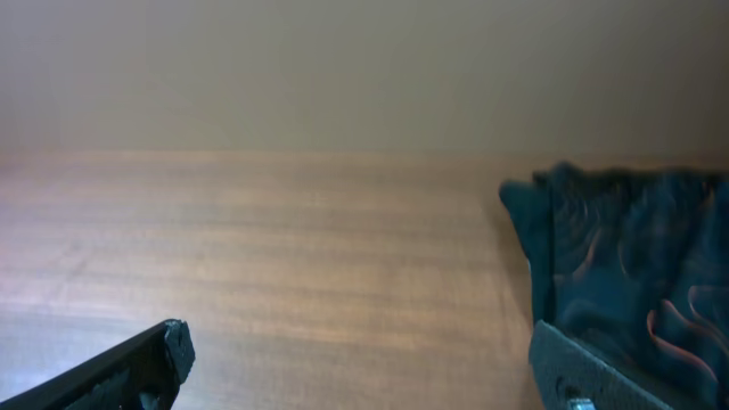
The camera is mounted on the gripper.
Prompt: How far should you strafe to line up with the dark garment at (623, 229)? I need it in metres.
Response: Something like 0.267m right.

Prompt: Given the gripper's current pointing direction, how far ahead of the fingertips is the dark garment? I need it in metres.
Response: Roughly 0.260m.

